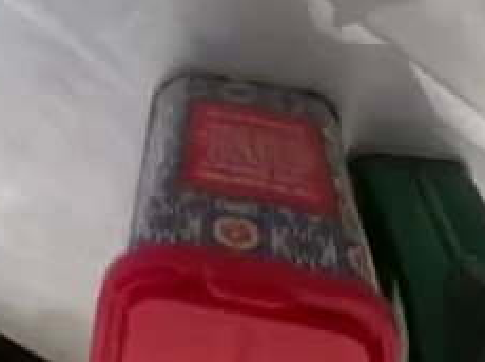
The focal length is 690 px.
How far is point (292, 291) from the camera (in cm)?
10.1
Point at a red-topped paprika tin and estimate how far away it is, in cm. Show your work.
Pixel: (245, 331)
Edge pixels: (104, 280), (396, 343)
Size in pixels = √((396 - 104)² + (343 - 280)²) = 299 px
Real size ≈ 4.5 cm
Depth = focal length × real size / size in pixels = 690 × 4.5 / 299 = 10.4 cm
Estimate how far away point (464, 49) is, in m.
0.158
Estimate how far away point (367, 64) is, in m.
0.163
